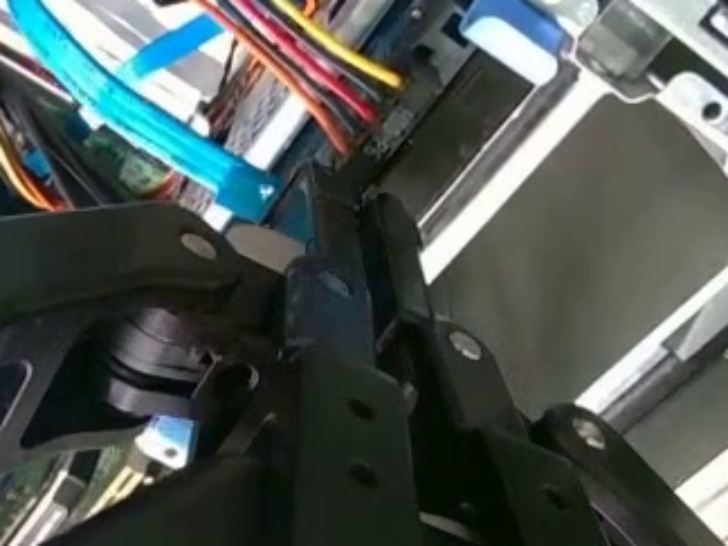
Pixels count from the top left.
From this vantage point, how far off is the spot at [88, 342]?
10.7 cm.

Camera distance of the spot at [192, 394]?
11.2 cm.

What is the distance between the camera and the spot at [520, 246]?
28.7 cm.

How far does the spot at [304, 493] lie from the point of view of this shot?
7.8 cm.

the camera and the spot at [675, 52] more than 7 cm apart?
Yes.

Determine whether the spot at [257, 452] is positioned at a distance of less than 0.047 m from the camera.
No.

